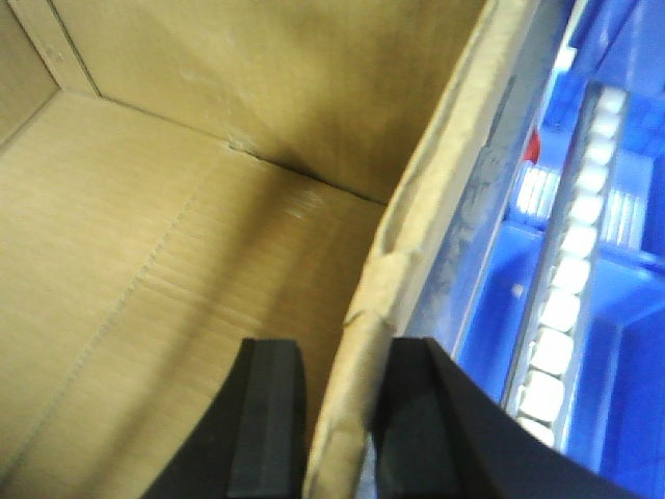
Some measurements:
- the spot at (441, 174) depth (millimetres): 123
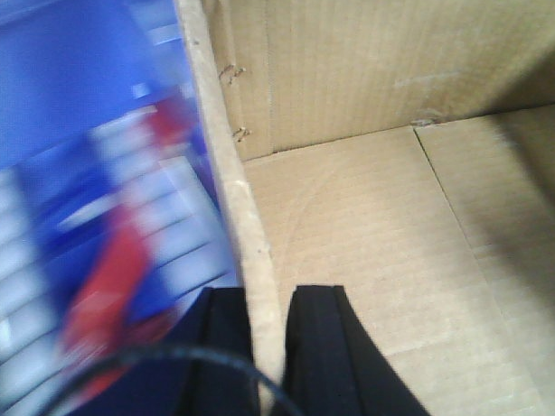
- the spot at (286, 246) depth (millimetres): 308
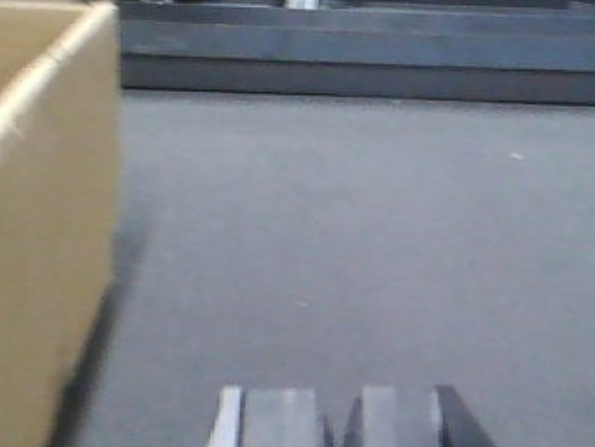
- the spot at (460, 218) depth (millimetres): 751
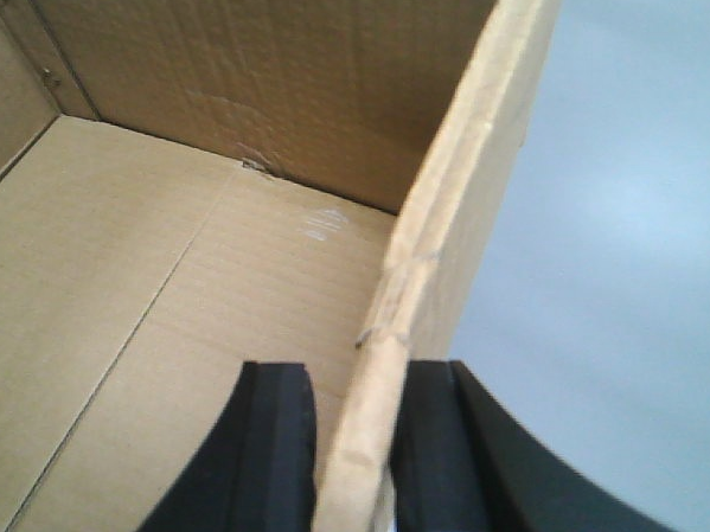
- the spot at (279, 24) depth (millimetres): 251
